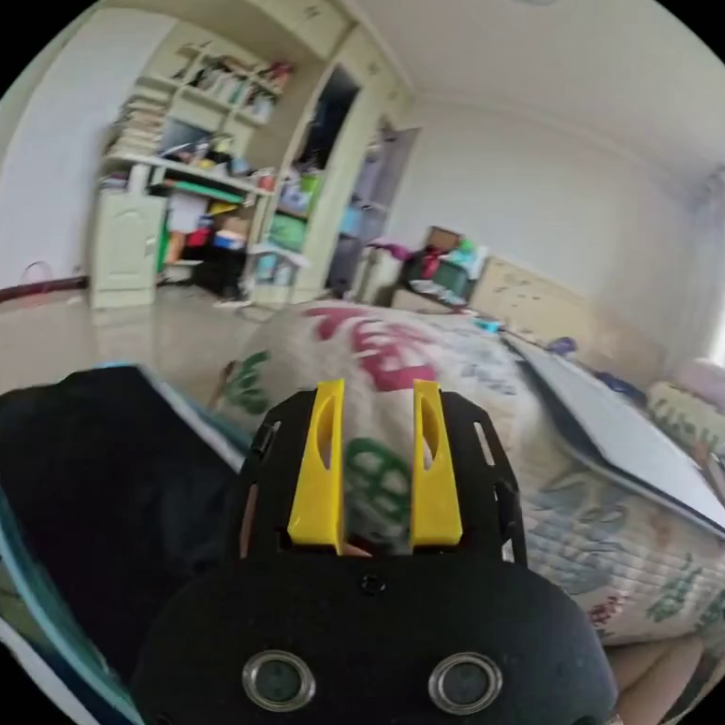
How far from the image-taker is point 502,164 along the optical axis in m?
3.803

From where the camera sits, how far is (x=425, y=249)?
4463 mm

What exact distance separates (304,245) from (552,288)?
4.391m

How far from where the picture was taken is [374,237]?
496.5 centimetres

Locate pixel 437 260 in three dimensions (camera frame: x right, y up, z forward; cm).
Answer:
(125.8, 175.8, 422.4)

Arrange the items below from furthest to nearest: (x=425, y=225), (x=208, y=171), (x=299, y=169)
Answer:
(x=425, y=225) → (x=299, y=169) → (x=208, y=171)

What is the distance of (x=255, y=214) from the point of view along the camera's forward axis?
119.93 inches

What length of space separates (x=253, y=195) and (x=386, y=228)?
2.827 metres

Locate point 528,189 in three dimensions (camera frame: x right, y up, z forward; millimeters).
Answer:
(3023, 3314, 3741)

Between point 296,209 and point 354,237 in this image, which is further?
point 354,237

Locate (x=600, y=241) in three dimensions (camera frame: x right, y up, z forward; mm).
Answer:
(4309, 2325, 3338)

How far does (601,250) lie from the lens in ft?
11.002

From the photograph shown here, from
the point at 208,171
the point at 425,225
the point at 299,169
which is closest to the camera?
the point at 208,171

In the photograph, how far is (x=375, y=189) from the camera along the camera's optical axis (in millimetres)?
4725

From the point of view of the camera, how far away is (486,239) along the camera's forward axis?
4.295 metres

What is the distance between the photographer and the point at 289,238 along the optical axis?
380.0 cm

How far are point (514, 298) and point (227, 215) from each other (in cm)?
471.8

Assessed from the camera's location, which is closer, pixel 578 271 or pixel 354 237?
pixel 578 271

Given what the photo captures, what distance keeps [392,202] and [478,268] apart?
2.159 metres

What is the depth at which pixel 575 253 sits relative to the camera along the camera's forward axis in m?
3.616

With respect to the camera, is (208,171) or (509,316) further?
(509,316)

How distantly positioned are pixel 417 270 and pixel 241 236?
287.9cm

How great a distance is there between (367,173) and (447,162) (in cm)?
160.8
